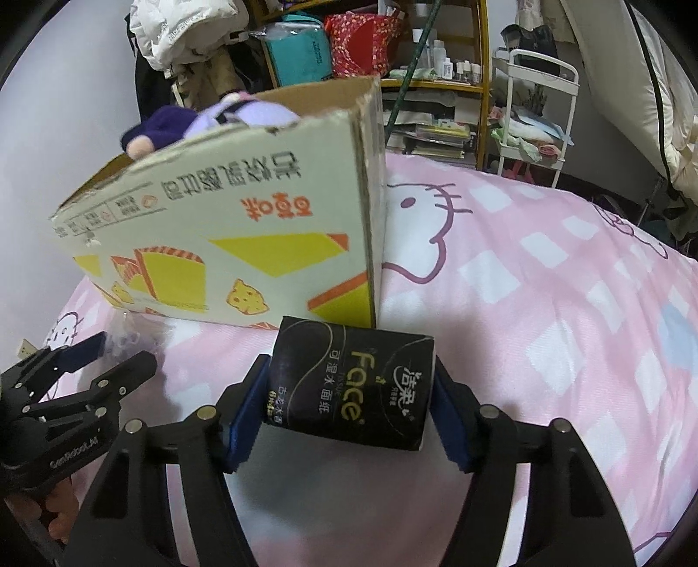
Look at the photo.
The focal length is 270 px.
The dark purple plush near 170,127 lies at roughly 8.0 cm from the camera.
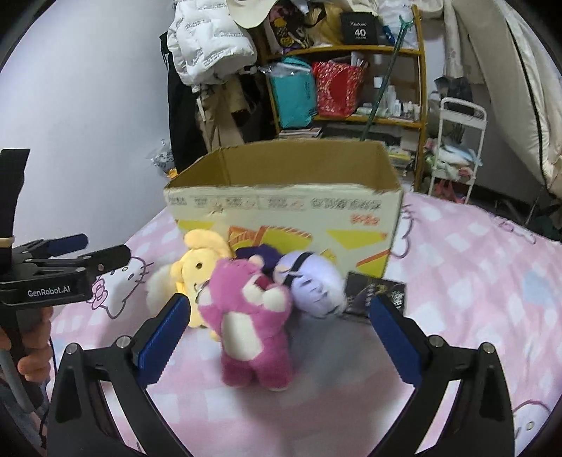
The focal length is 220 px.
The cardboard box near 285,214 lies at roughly 18.9 cm from the camera.
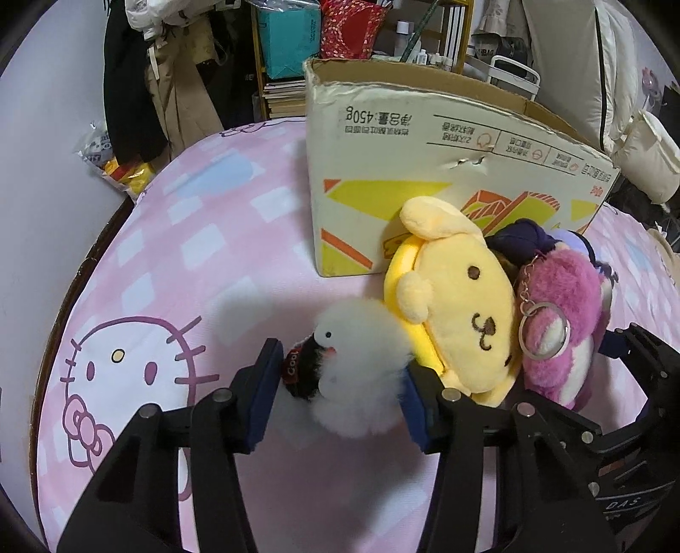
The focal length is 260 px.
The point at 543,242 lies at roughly 10.6 cm from the camera.
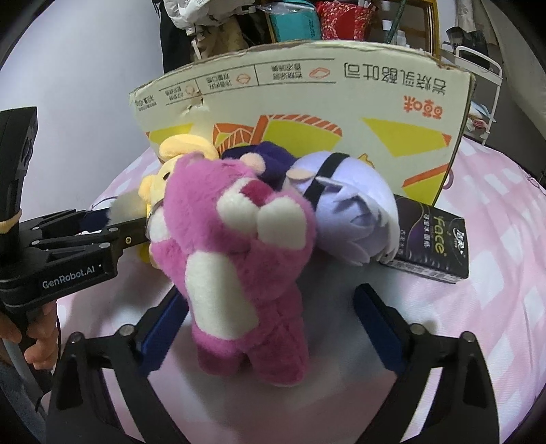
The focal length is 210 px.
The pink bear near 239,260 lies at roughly 7.7 cm from the camera.
